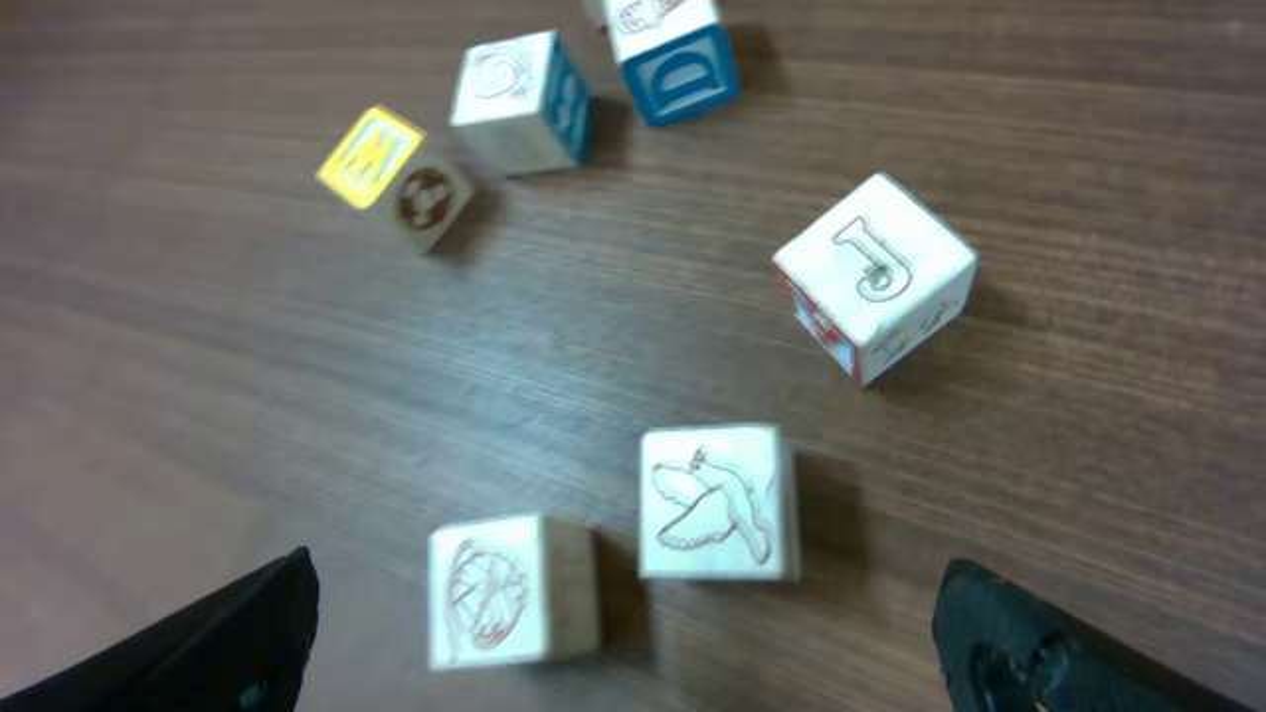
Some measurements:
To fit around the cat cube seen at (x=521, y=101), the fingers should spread 4.3cm.
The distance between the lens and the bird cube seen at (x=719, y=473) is 13.1cm.
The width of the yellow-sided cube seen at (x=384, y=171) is 2.8cm.
